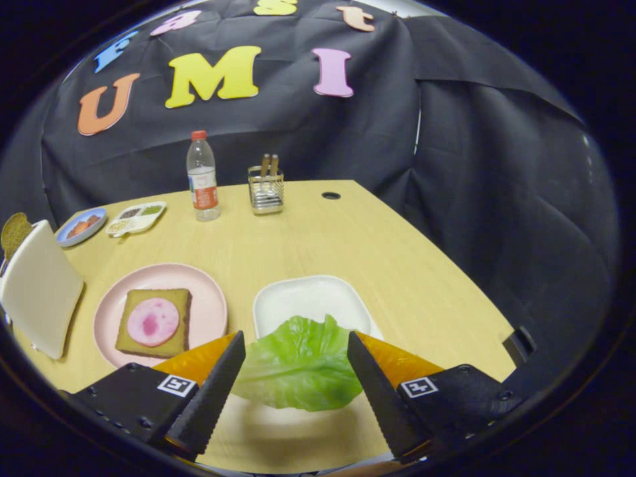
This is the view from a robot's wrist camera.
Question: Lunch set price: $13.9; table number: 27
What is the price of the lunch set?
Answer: The lunch set costs $13.9.

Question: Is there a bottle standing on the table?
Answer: Yes, a bottle is standing near the back of the table.

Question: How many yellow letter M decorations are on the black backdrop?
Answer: Just one.

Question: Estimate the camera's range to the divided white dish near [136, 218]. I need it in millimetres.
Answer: 399 mm

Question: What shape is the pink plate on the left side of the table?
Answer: The pink plate is round.

